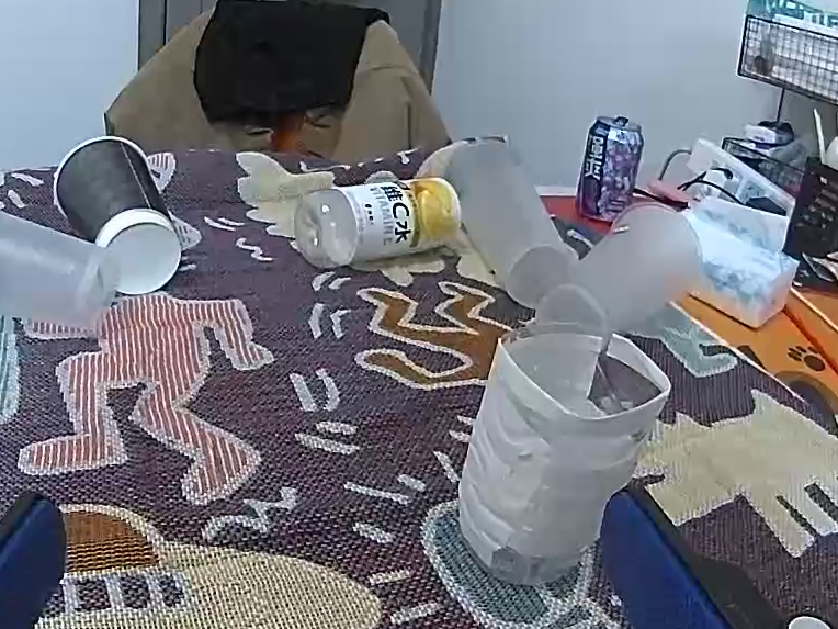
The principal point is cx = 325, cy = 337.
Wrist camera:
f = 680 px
From the gripper camera's point of view, where exactly is the black paper cup? Please answer with x, y, z in centimeters using the axes x right, y down, z forward.

(-16.5, -8.3, 47.8)

Output the position of the bottle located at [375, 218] relative to the camera: x, y, z in centimeters, axes x right, y down, z forward.

(3.5, -6.8, 52.3)

